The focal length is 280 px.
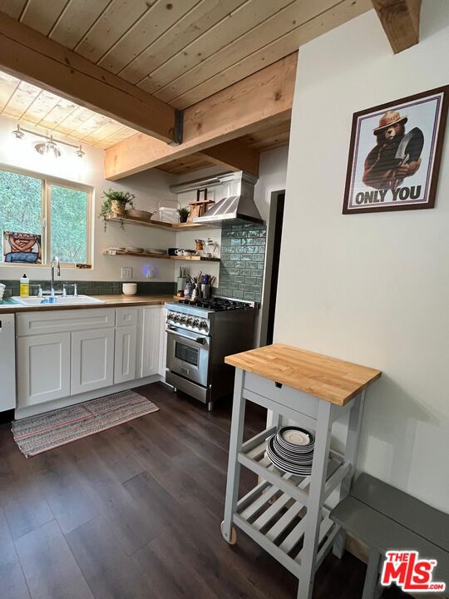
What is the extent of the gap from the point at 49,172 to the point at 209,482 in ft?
10.0

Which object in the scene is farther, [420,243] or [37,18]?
[37,18]

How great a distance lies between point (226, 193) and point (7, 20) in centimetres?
198

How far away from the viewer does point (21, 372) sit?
2223 mm

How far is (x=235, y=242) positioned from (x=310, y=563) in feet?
8.70

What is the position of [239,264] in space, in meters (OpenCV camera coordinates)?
(0.17, -0.39, 3.12)

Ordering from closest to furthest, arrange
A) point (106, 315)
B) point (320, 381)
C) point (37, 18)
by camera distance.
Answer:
point (320, 381) → point (37, 18) → point (106, 315)

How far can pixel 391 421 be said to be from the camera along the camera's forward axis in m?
1.25

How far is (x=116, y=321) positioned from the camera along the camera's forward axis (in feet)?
8.89

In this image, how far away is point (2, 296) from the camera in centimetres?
245

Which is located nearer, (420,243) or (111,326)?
(420,243)

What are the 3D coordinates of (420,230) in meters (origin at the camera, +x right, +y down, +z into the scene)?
(0.80, -0.28, 1.16)

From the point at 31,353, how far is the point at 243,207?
7.34ft

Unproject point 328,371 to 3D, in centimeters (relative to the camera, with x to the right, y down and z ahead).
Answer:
(45, 31, 122)

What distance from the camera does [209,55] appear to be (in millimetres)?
1563

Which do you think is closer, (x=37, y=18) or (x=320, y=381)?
(x=320, y=381)

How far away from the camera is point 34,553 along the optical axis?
1269mm

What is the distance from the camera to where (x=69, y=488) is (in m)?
1.64

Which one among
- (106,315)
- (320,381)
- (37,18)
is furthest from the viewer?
(106,315)

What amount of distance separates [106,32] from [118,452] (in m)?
2.50

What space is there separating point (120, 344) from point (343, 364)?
2135mm

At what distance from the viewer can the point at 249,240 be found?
9.95 feet

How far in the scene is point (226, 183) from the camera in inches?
119
